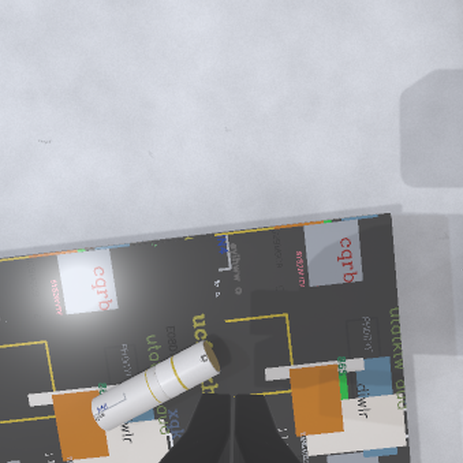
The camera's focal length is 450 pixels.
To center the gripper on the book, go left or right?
left
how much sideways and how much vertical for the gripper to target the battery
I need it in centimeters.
left: 2.9 cm / up: 0.3 cm
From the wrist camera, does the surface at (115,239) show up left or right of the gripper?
left
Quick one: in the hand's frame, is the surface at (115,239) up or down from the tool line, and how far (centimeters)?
up: 5.7 cm
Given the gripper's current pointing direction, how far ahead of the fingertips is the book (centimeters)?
around 4.2 cm
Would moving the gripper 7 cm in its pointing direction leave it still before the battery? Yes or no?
no
